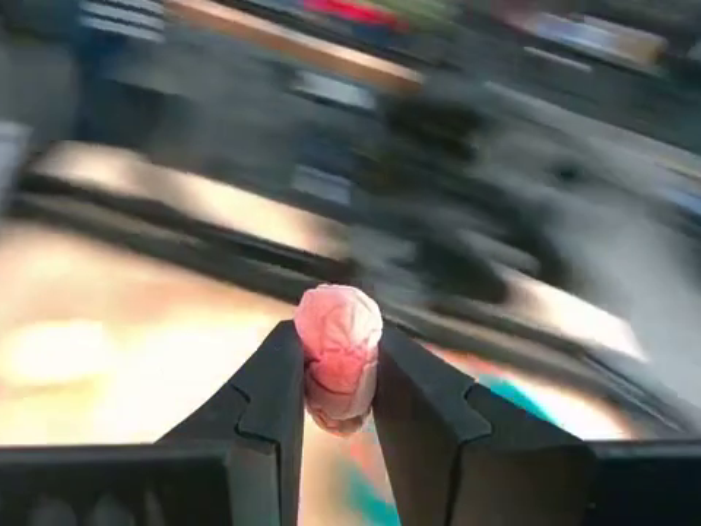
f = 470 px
more remote of point (247, 34) and point (27, 208): point (247, 34)
nearer of point (354, 415) and point (437, 453): point (437, 453)
foreground pick, point (126, 161) vs point (688, 28): point (126, 161)
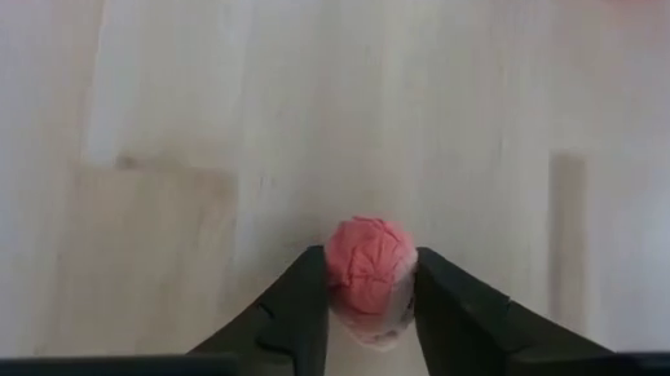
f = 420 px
more remote of point (659, 207) and point (371, 340): point (659, 207)
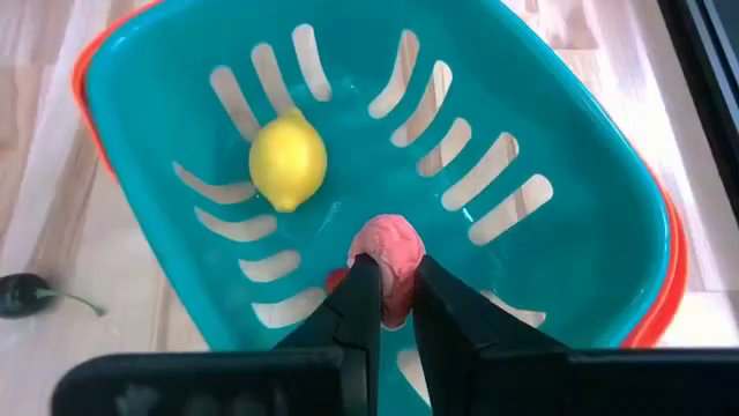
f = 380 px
more remote of point (441, 289) and point (539, 191): point (539, 191)
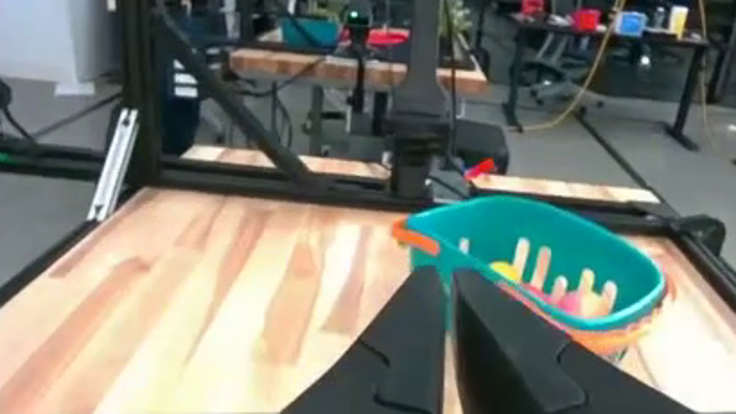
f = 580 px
more remote of point (61, 112) and point (69, 305): point (61, 112)
